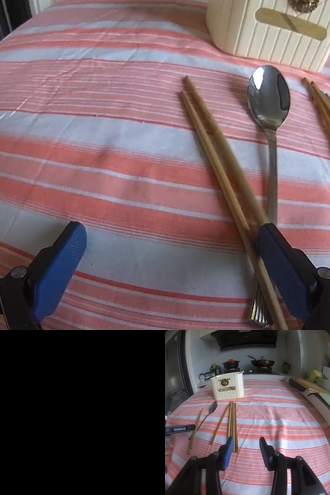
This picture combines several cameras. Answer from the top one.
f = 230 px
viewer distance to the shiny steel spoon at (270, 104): 0.164 m.
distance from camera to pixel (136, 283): 0.101 m.
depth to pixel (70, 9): 0.313 m.
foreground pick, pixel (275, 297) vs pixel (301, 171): Pixel (275, 297).
